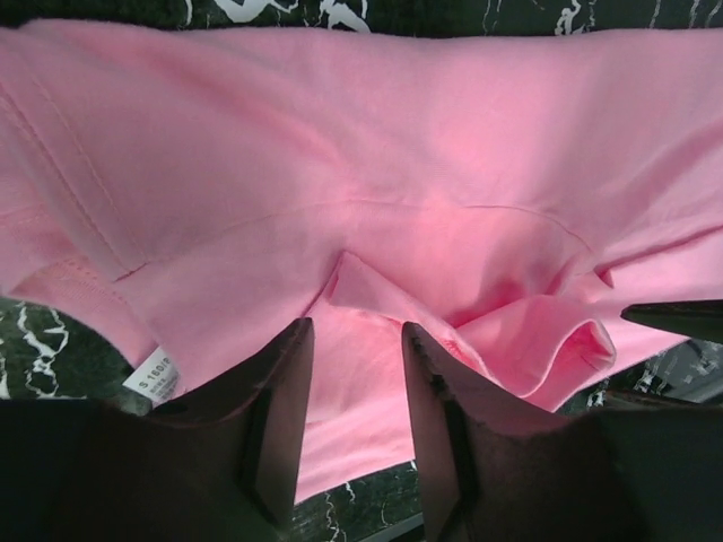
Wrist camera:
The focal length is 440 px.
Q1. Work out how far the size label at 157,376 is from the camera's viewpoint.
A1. About 163 mm.

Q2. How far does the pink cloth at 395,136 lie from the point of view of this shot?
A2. About 146 mm.

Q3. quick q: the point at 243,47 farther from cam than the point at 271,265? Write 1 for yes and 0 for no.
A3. 0

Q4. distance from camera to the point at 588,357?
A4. About 194 mm.

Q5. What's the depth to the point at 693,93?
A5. About 219 mm.

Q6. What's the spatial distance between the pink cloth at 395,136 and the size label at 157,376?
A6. About 123 mm.

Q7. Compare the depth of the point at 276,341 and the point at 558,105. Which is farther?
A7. The point at 558,105.

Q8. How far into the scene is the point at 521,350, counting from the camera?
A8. About 199 mm.

